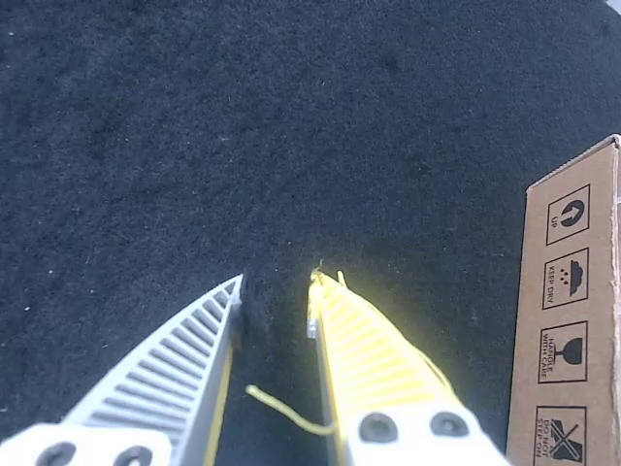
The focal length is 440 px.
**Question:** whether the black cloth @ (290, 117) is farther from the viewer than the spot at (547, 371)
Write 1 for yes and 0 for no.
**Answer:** 1

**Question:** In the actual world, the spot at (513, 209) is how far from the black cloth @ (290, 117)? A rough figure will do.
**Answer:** Approximately 130 mm.

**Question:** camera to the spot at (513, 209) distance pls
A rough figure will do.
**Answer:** It's about 239 mm away.

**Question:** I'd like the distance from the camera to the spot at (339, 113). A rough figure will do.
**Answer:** Its depth is about 232 mm.

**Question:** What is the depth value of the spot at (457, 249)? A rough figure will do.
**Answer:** The spot at (457, 249) sits about 219 mm away.

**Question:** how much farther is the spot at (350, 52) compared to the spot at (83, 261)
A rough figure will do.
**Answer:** About 84 mm further away.

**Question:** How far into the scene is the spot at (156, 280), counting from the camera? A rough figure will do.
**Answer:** Depth: 173 mm.

